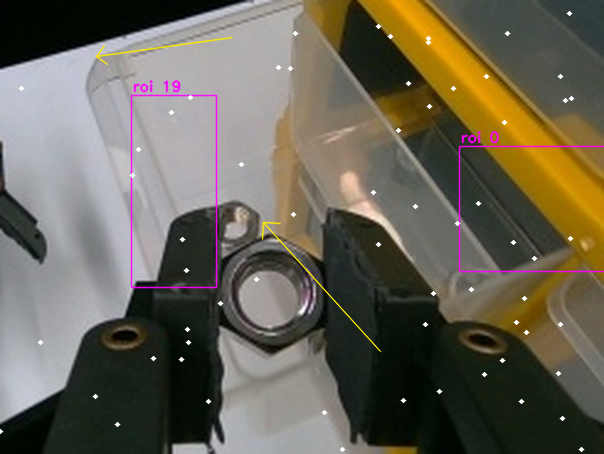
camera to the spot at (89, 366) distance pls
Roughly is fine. Approximately 60 mm.
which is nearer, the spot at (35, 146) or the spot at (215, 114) The spot at (215, 114), it seems.
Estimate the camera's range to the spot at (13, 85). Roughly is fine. About 417 mm.
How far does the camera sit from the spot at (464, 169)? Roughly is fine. Its depth is about 266 mm.
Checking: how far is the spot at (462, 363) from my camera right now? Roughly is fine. 68 mm or so.
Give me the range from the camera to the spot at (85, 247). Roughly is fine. Somewhere near 348 mm.
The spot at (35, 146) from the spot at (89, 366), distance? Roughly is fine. Around 381 mm.
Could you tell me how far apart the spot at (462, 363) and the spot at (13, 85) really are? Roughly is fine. About 456 mm.
